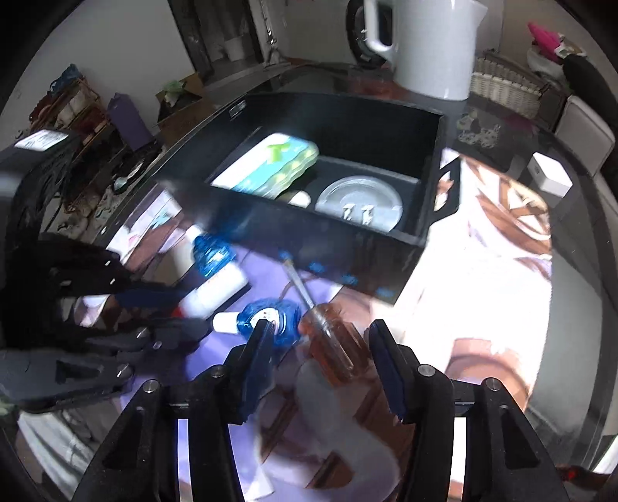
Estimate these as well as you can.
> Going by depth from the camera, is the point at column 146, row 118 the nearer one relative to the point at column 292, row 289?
no
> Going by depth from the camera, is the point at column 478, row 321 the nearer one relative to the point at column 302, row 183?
yes
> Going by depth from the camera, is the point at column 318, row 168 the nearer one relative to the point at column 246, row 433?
no
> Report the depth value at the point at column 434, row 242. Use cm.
16.0cm
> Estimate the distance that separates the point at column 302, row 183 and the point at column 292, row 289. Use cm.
9.6cm
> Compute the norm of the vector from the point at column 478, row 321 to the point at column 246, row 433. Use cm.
16.8cm
